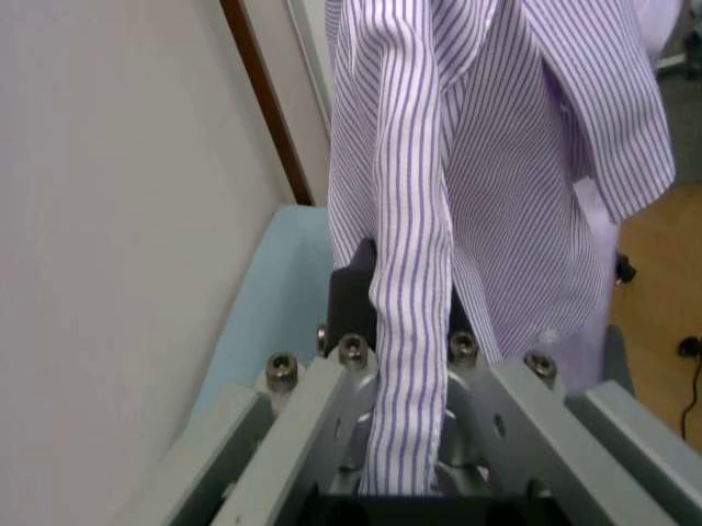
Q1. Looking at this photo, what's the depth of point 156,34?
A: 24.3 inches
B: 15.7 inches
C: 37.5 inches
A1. A

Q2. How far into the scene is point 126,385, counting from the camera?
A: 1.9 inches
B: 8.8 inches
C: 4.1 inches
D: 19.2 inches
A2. D

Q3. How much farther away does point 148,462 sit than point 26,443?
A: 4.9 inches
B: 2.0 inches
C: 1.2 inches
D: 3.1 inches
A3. A

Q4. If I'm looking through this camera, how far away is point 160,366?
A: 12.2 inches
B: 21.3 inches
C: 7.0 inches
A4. B

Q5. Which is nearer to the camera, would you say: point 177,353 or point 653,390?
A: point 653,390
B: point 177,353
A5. B

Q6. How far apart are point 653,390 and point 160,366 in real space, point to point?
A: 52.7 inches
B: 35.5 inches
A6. A

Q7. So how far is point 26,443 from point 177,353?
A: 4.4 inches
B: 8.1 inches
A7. B

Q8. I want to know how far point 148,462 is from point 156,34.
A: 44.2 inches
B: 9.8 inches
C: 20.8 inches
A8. C

